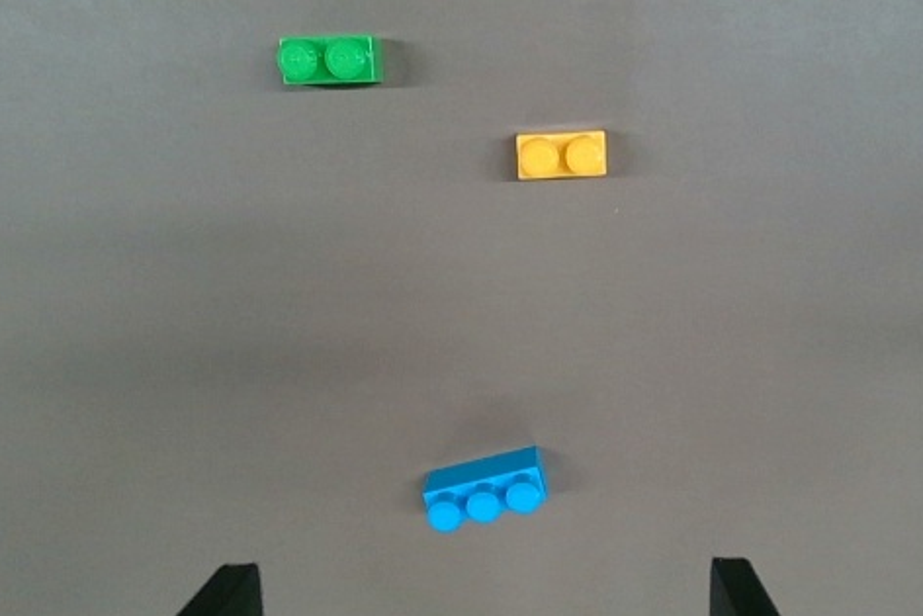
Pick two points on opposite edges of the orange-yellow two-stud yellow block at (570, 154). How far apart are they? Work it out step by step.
Real span ≈ 6.0 cm
Endpoints: (519, 157), (604, 153)
Apparent span = √((604 - 519)² + (157 - 153)²) = 85 px
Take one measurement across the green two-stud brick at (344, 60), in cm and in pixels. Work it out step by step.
Real span ≈ 6.8 cm
Endpoints: (278, 60), (382, 60)
Apparent span = 382 - 278 = 104 px
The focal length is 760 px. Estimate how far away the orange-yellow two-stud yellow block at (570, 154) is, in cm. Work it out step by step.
Depth = focal length × real span / apparent span = 760 × 6.0 / 85 = 53.6 cm
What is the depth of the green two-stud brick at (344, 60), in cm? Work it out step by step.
Depth = focal length × real span / apparent span = 760 × 6.8 / 104 = 49.7 cm
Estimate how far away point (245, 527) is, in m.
0.645
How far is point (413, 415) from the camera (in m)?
0.622
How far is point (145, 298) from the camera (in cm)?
59.1
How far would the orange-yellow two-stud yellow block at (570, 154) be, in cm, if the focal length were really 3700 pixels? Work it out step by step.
Depth = focal length × real span / apparent span = 3700 × 6.0 / 85 = 261.2 cm
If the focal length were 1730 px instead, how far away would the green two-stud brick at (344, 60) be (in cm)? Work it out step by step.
Depth = focal length × real span / apparent span = 1730 × 6.8 / 104 = 113.1 cm
